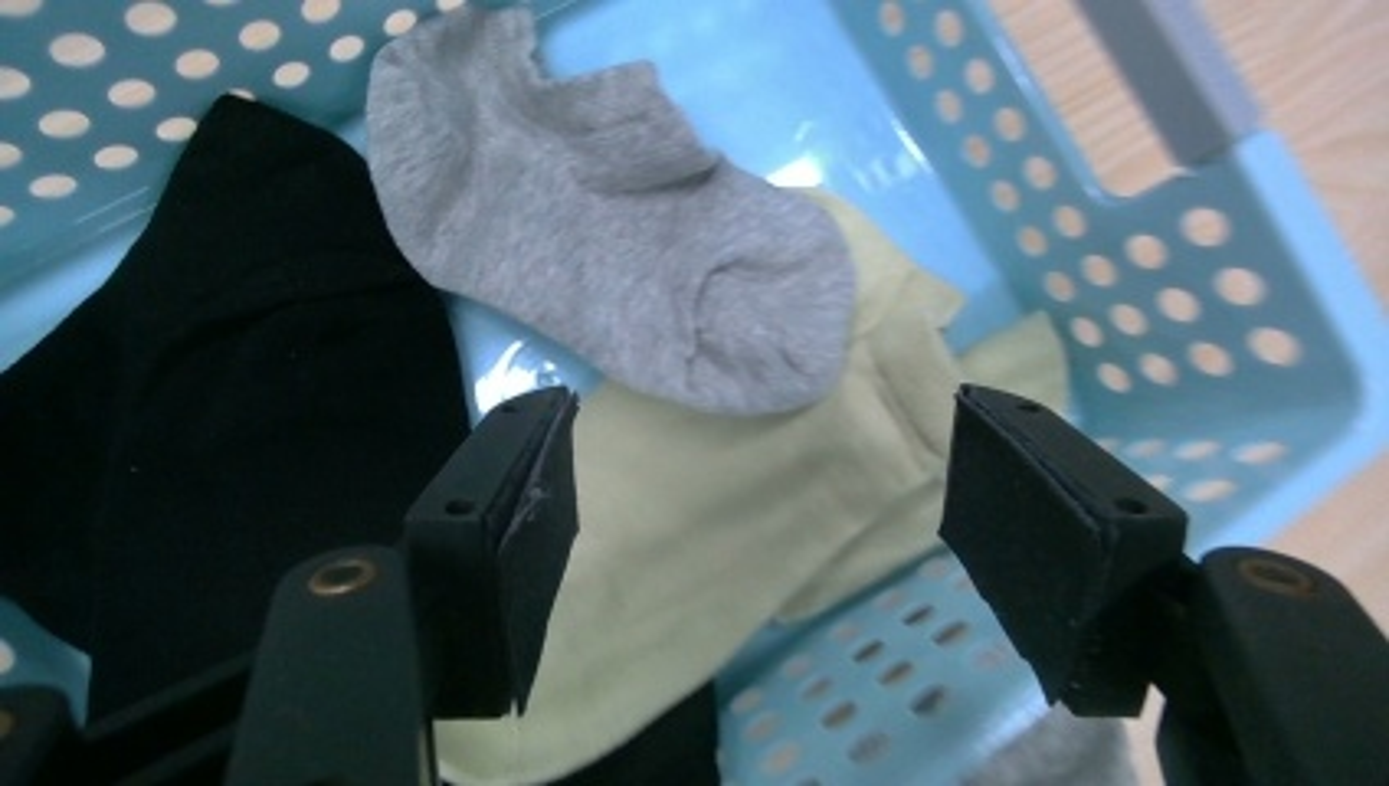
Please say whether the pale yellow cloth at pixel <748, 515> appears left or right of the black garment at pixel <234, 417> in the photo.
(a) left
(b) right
b
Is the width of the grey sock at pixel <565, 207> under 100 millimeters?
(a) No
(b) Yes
b
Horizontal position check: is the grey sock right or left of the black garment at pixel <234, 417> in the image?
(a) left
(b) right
b
